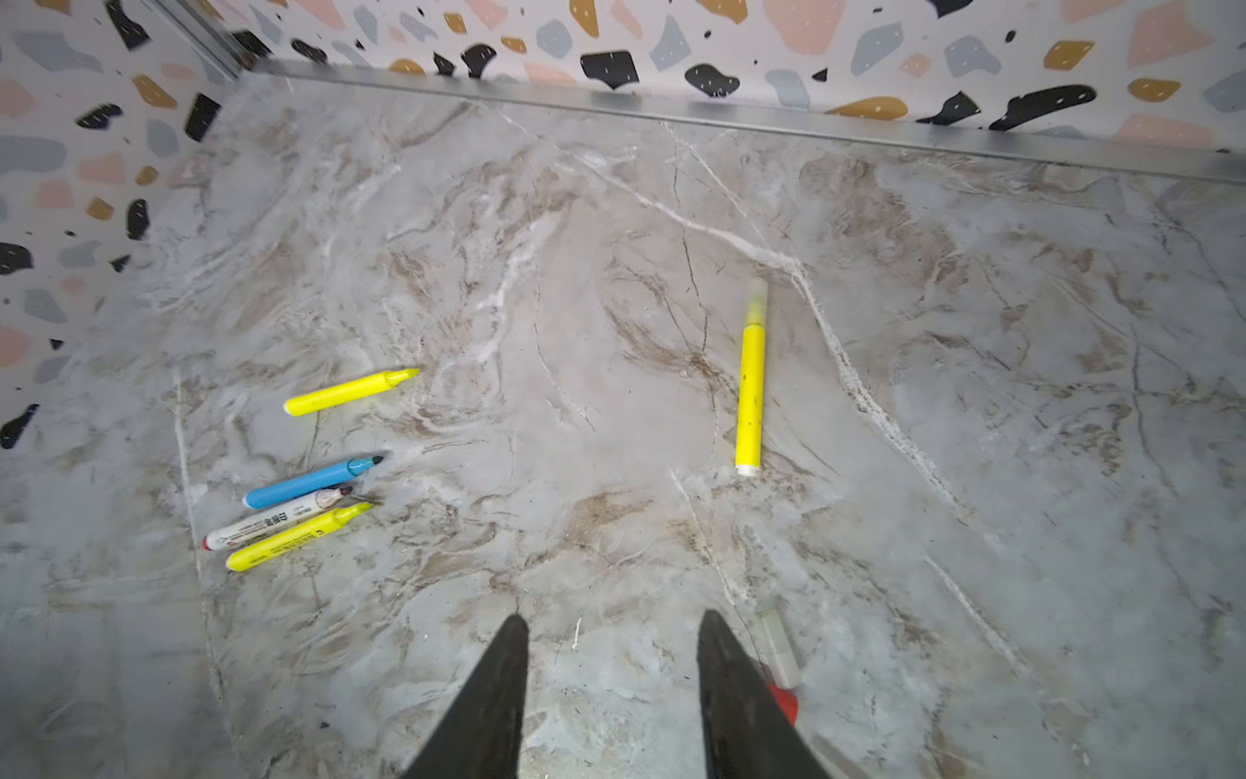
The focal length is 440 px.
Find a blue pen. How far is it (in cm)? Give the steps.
Position in the image: (344, 472)
Edge pixels: (245, 503), (381, 460)
Apparent span = √((381 - 245)² + (503 - 460)²) = 143 px
Real span ≈ 11.9 cm
Depth = focal length × real span / apparent span = 440 × 11.9 / 143 = 36.6 cm
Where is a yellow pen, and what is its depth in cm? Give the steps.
Position in the image: (331, 520)
Edge pixels: (227, 566), (371, 504)
Apparent span = √((371 - 227)² + (566 - 504)²) = 157 px
Real span ≈ 12.2 cm
Depth = focal length × real span / apparent span = 440 × 12.2 / 157 = 34.2 cm
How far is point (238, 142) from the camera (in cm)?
51.0
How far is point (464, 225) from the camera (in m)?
0.406
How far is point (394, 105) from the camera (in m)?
0.473
